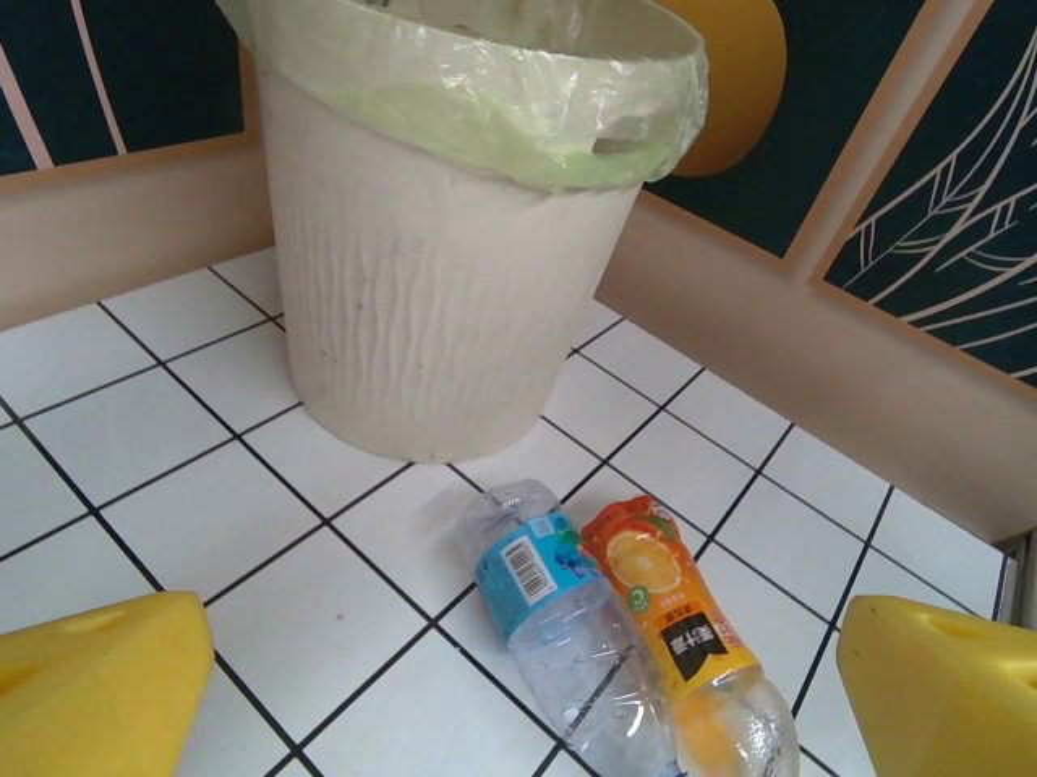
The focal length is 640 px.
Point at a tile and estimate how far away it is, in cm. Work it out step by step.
Pixel: (308, 624)
Opposite edges: (246, 683), (368, 569)
Apparent size = √((368 - 246)² + (683 - 569)²) = 167 px
Real size ≈ 9.2 cm
Depth = focal length · real size / apparent size = 640 · 9.2 / 167 = 35.3 cm
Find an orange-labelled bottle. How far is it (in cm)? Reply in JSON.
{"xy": [673, 640], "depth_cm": 35.9}
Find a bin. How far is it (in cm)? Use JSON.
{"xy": [438, 292], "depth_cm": 36.3}
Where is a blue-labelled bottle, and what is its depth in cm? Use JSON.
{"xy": [543, 624], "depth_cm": 34.7}
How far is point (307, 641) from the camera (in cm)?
36.7
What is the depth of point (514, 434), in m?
0.506
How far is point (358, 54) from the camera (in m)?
0.277
